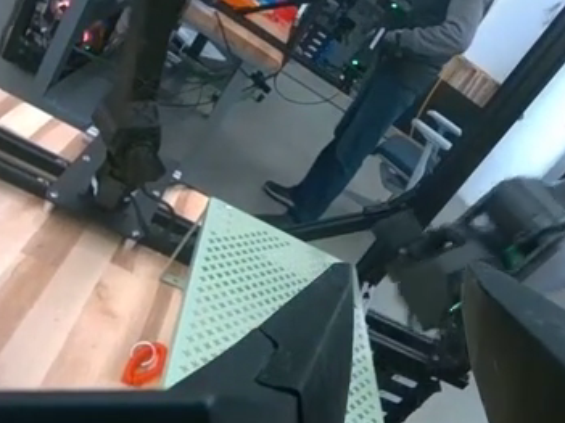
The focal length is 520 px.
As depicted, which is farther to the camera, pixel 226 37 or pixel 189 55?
pixel 189 55

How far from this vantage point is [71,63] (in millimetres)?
2154

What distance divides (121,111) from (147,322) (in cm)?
24.7

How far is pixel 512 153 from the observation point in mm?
4193

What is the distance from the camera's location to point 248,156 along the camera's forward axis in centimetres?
294.9

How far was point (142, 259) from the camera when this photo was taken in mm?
718

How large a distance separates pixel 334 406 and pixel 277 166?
118.38 inches

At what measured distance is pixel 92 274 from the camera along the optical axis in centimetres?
65.6

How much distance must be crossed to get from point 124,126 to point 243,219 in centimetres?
17.5

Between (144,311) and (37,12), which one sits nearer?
(144,311)

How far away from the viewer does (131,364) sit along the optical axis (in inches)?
22.94

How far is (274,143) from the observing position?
327.9cm

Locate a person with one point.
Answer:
[409,42]

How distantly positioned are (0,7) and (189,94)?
98.6 cm

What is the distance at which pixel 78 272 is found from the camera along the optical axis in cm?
64.7

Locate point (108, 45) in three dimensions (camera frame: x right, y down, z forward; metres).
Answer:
(-0.810, -0.789, 2.591)

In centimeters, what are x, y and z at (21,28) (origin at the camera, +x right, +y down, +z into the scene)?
(-109.5, -78.5, 237.8)

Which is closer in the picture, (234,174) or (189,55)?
(234,174)
